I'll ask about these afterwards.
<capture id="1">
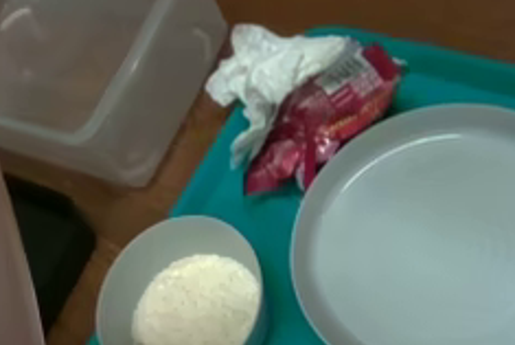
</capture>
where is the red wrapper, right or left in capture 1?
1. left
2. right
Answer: 2.
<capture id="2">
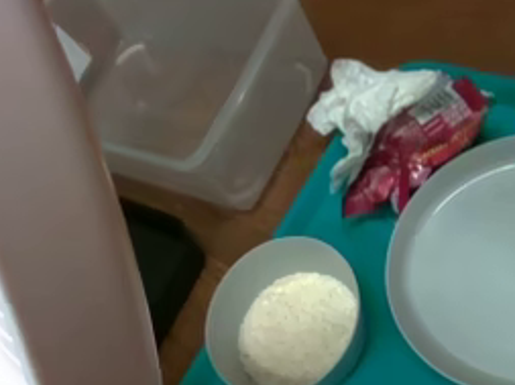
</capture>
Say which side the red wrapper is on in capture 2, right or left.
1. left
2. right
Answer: 2.
